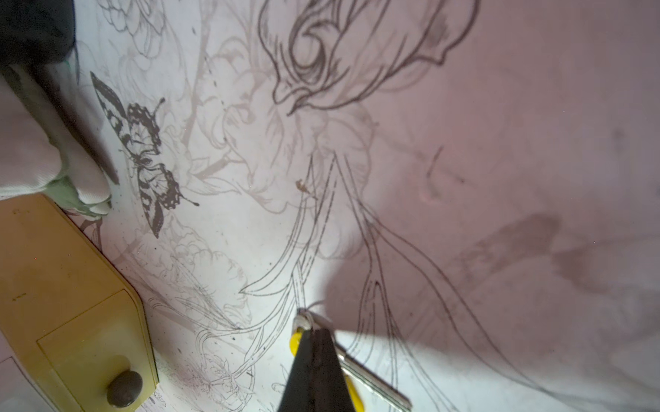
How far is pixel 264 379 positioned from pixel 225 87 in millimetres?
154

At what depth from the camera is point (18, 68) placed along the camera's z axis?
129 mm

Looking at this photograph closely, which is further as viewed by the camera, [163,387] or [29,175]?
[163,387]

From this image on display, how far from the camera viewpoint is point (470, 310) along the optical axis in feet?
0.234

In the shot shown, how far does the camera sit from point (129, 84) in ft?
0.363

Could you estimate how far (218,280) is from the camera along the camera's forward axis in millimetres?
136

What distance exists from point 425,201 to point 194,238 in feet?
0.393

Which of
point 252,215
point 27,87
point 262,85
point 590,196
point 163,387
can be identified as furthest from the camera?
point 163,387

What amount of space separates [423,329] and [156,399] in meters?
0.492

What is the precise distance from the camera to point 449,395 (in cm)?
8.6

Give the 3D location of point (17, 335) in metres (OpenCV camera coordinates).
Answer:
(-0.229, 0.089, 0.171)

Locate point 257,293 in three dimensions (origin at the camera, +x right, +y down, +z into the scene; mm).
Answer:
(-36, 40, 121)

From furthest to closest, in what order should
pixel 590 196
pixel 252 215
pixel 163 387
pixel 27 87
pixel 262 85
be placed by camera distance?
1. pixel 163 387
2. pixel 27 87
3. pixel 252 215
4. pixel 262 85
5. pixel 590 196

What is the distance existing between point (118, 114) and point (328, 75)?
0.416ft

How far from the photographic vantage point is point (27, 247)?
217 mm

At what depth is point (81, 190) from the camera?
133 millimetres

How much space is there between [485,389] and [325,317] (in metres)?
0.055

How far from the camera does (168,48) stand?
0.090 meters

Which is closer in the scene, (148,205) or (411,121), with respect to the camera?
(411,121)

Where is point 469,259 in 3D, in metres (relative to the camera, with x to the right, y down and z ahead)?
(0.035, 0.013, 0.066)

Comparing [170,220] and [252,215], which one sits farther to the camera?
[170,220]

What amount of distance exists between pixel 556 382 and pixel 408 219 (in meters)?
0.052

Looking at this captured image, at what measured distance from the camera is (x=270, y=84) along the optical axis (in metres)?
0.075
